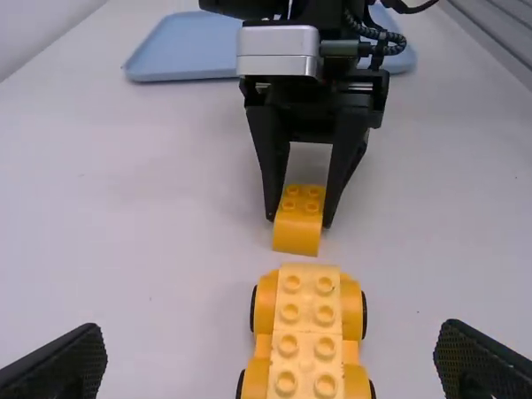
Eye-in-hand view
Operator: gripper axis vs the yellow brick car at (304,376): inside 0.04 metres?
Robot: No.
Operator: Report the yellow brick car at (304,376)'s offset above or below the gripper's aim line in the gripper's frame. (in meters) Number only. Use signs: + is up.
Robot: -0.051
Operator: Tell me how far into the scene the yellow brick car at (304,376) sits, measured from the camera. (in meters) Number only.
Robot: 0.144
